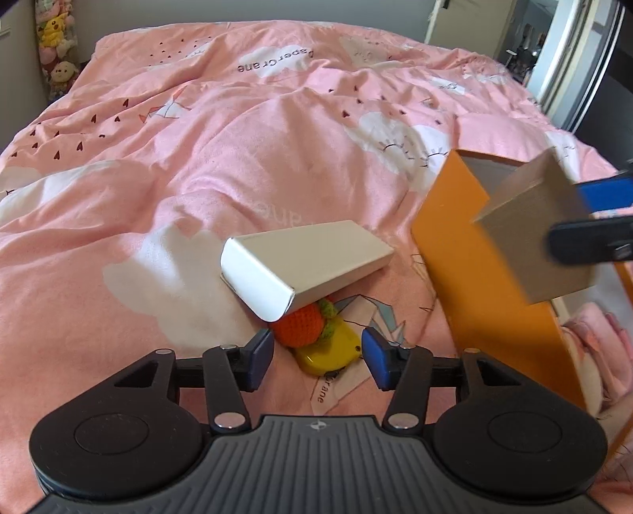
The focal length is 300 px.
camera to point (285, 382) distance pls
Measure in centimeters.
17.5 centimeters.
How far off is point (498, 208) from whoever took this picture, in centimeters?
11.1 centimeters, roughly.
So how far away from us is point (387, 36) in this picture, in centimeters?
I'd say 86.7 centimeters.
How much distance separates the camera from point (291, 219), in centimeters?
Roughly 25.1 centimeters from the viewpoint.
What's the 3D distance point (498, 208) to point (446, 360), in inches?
approx 2.8 inches
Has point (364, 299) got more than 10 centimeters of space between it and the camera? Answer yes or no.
yes
